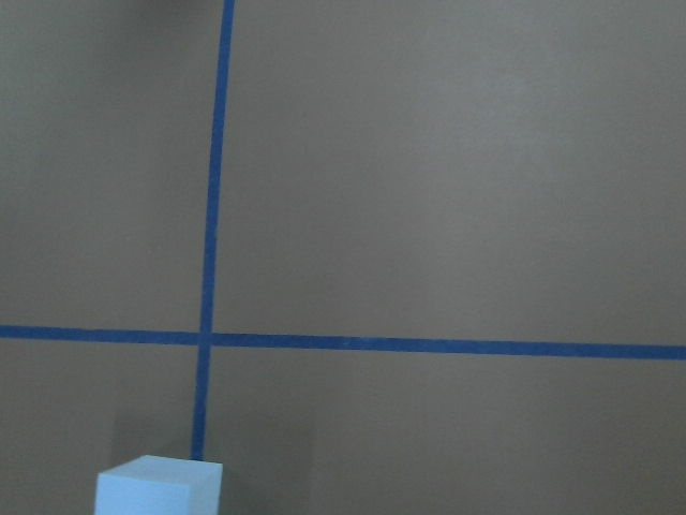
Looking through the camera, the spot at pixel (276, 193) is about 39.3 centimeters away.
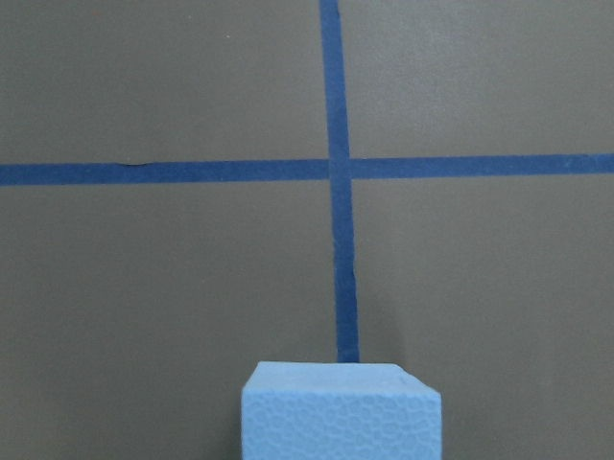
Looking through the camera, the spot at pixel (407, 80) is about 21.2 centimeters away.
